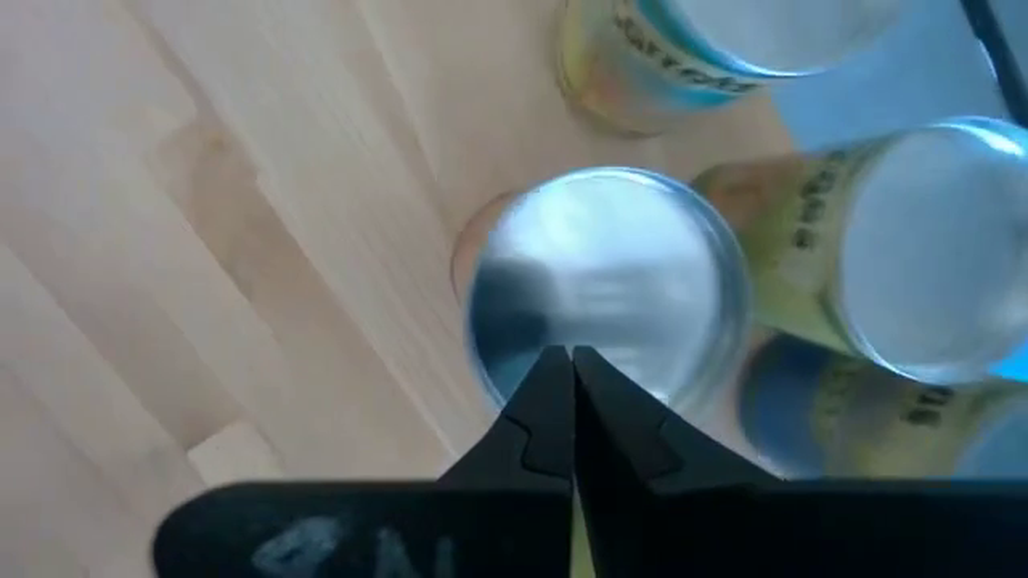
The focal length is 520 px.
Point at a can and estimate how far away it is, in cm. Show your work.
Pixel: (879, 222)
Opposite edges: (857, 143), (904, 375)
Apparent size = √((904 − 857)² + (375 − 143)²) = 237 px
Actual size ≈ 6.2 cm
Distance = focal length × actual size / apparent size = 520 × 6.2 / 237 = 13.6 cm
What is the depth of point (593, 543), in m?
0.08
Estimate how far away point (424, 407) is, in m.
0.36
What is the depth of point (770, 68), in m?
0.12
